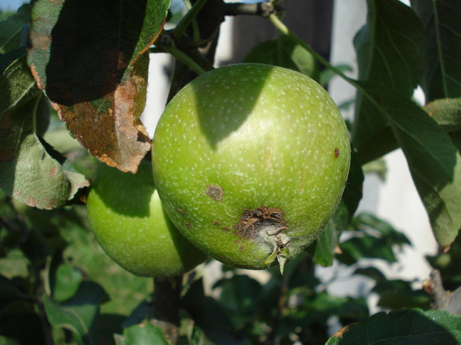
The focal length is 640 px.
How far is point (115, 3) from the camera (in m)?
0.204
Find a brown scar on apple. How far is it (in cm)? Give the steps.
Position in the image: (260, 223)
Edge pixels: (234, 228), (282, 218)
Apparent size = √((282 - 234)² + (228 - 218)²) = 49 px
Physical size ≈ 1.6 cm
Distance = focal length · physical size / apparent size = 640 · 1.6 / 49 = 20.9 cm
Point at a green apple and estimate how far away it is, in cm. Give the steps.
Position in the image: (251, 162)
Edge pixels: (241, 267), (261, 66)
Apparent size = √((261 - 241)² + (267 - 66)²) = 202 px
Physical size ≈ 6.3 cm
Distance = focal length · physical size / apparent size = 640 · 6.3 / 202 = 20.0 cm
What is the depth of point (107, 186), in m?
0.251
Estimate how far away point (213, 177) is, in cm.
19.4
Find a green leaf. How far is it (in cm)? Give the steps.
Position in the image: (402, 328)
Edge pixels: (328, 340), (460, 324)
Apparent size = √((460 - 328)² + (340 - 324)²) = 133 px
Physical size ≈ 4.6 cm
Distance = focal length · physical size / apparent size = 640 · 4.6 / 133 = 22.1 cm
